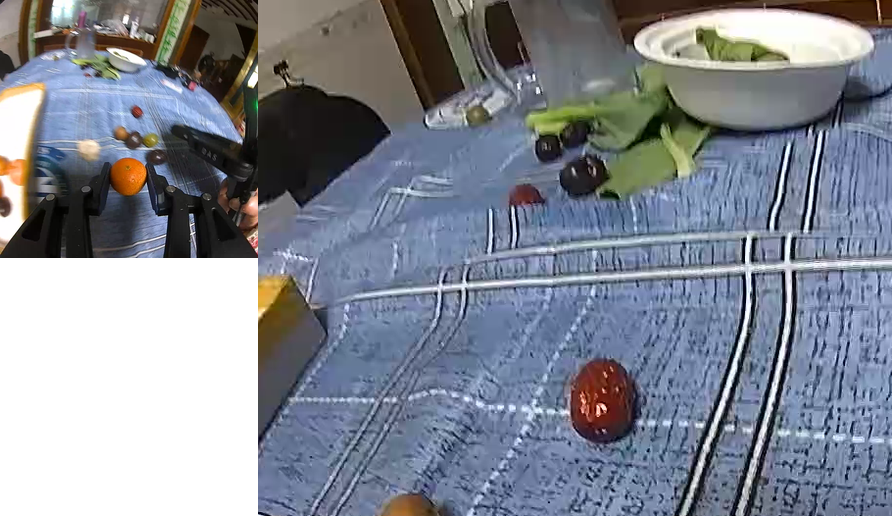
Has the point at x=287, y=335 got more than 700 millimeters of space between it and the camera? Return JSON.
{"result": false}

Has the point at x=418, y=451 got more than 500 millimeters of space between it and the camera? Return JSON.
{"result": false}

Has the point at x=311, y=498 got more than 100 millimeters of space between it and the camera? Return JSON.
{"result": true}

